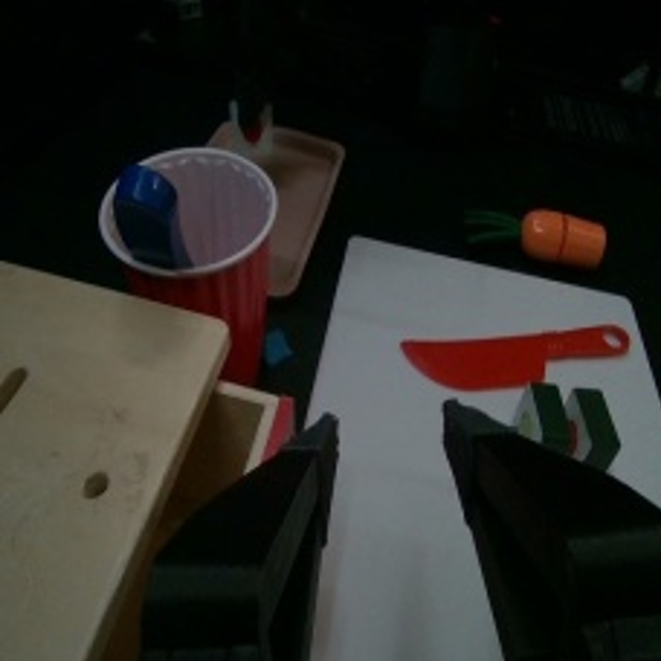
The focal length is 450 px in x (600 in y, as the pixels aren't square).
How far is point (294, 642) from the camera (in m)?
0.102
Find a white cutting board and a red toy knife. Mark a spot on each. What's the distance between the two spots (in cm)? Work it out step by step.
White cutting board: at (395, 317), depth ≈ 37.1 cm
Red toy knife: at (508, 355), depth ≈ 35.7 cm
Offset in the image plane ≈ 9.3 cm
Depth offset = 37.1 − 35.7 = 1.4 cm
Distance = √(offset in the image plane² + depth offset²) = √(9.3² + 1.4²) = 9.4 cm
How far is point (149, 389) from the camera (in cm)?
18.2
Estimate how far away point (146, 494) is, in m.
0.159
